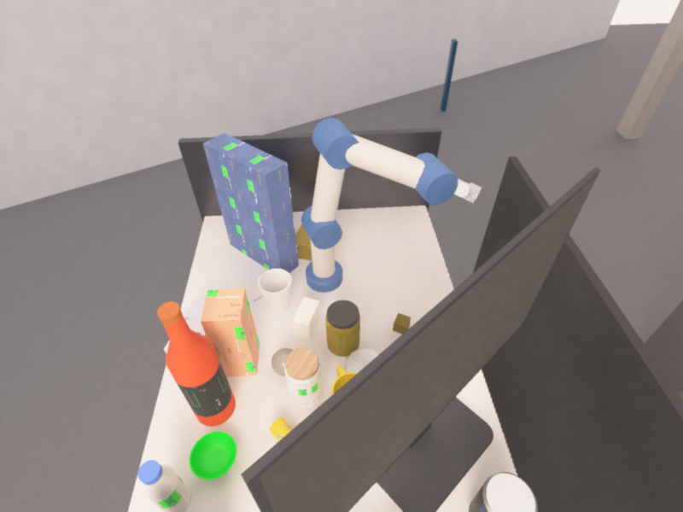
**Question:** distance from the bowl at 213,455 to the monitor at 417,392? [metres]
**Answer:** about 0.434 m

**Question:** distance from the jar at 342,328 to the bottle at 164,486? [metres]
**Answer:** about 0.381 m

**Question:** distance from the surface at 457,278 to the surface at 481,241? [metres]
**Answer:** about 0.301 m

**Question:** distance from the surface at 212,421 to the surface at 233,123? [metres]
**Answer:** about 2.353 m

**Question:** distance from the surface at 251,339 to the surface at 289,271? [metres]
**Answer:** about 0.272 m

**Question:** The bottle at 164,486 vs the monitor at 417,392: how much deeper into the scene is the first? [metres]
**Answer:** about 0.098 m

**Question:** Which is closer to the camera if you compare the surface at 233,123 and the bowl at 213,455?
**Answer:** the bowl at 213,455

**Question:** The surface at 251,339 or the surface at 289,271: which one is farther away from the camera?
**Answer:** the surface at 289,271

